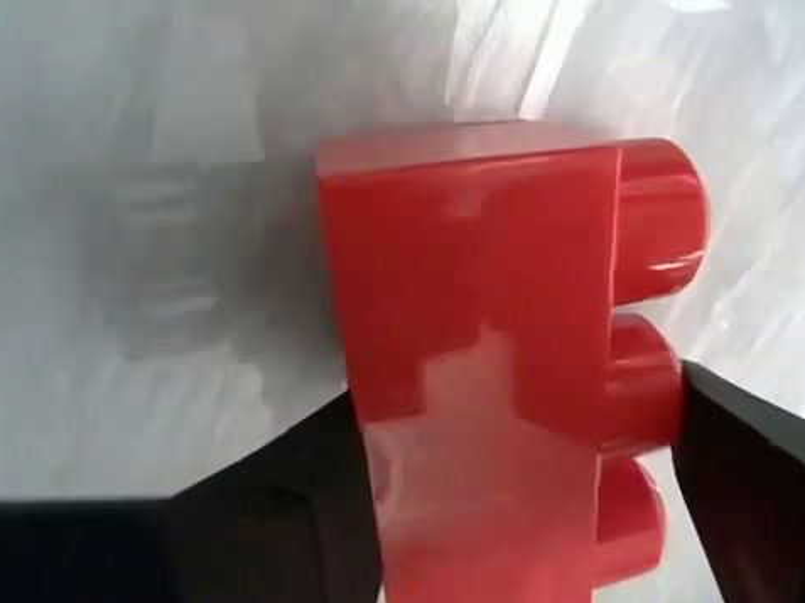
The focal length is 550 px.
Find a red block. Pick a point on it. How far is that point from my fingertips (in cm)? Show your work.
Where the fingertips would meet: at (530, 400), depth ≈ 10.9 cm
Red block: at (481, 338), depth ≈ 8.4 cm
Ahead = object depth - fingertip depth = 8.4 - 10.9 = -2.5 cm
Right of the fingertips ≈ -1.0 cm
Down from the fingertips ≈ -1.4 cm
Straight-line distance = sqrt(ahead^2 + right^2 + down^2) = sqrt((-2.5)^2 + (-1.0)^2 + (-1.4)^2) = 3.0 cm
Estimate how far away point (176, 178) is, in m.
0.100
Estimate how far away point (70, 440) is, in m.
0.115
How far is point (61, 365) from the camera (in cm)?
10.9
